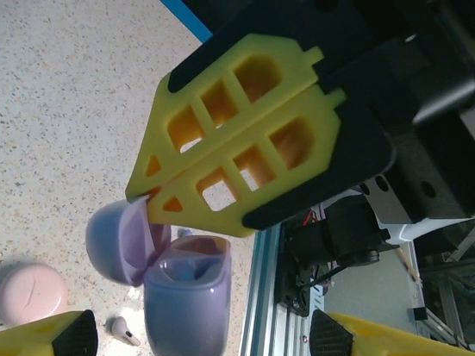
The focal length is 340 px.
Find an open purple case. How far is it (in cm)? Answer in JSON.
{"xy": [184, 303], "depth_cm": 7.5}
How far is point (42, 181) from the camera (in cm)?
30.0
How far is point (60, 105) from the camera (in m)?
0.34
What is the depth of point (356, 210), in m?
0.42
